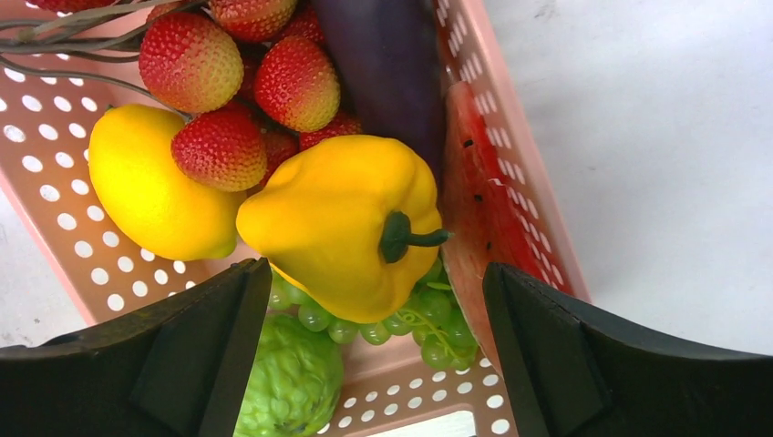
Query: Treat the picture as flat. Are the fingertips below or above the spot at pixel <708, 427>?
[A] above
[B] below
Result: A
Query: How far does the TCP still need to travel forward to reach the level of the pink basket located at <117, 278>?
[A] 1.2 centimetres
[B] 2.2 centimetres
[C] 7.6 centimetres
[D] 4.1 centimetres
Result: B
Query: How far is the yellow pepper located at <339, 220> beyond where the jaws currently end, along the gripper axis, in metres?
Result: 0.007 metres.
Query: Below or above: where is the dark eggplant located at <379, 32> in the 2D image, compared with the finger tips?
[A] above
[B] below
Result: A
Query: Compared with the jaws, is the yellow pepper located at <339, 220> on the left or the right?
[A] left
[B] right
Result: A
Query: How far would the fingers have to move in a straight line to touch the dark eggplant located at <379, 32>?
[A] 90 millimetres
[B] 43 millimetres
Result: A
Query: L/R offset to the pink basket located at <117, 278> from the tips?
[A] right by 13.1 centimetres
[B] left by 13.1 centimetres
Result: B
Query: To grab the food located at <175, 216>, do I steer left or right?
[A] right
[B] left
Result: B
